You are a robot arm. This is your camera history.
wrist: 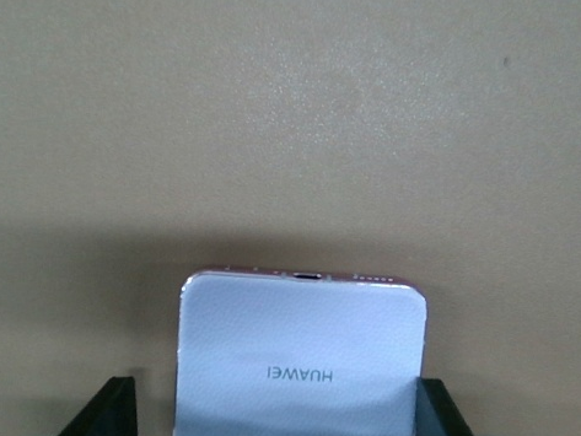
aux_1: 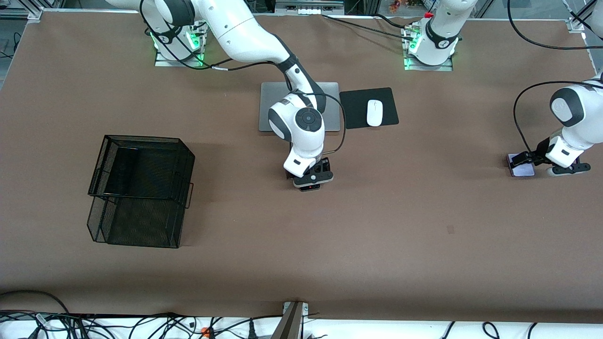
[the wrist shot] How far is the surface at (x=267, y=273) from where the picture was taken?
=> Roughly 146 millimetres.
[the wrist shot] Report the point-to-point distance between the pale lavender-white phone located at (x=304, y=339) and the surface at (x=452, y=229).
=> Roughly 61 millimetres.
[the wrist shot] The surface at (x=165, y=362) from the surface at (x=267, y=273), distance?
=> Roughly 48 millimetres.
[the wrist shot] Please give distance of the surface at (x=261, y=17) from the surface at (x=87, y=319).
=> Roughly 112 millimetres.
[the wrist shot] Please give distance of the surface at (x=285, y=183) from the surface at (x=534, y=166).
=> Roughly 82 millimetres.
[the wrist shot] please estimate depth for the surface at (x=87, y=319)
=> Roughly 157 millimetres.
